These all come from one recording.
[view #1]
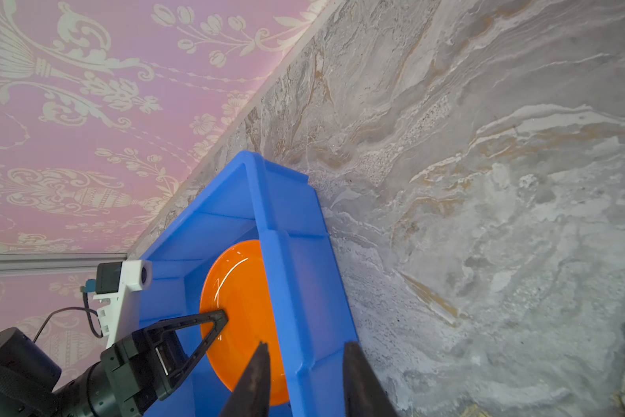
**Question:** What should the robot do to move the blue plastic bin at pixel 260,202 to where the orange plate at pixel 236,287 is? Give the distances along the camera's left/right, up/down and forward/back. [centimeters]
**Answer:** left: 4.6 centimeters, down: 9.4 centimeters, forward: 10.3 centimeters

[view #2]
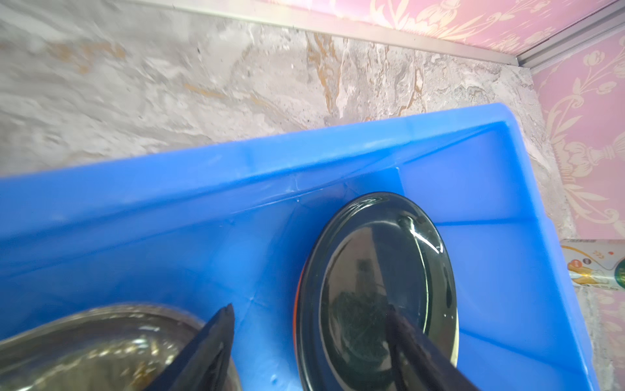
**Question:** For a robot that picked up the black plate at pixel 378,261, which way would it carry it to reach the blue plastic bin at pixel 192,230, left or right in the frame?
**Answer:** left

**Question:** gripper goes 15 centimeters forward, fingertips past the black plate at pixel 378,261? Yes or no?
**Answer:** yes

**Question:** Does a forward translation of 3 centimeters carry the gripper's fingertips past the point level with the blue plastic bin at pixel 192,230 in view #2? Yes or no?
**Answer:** no

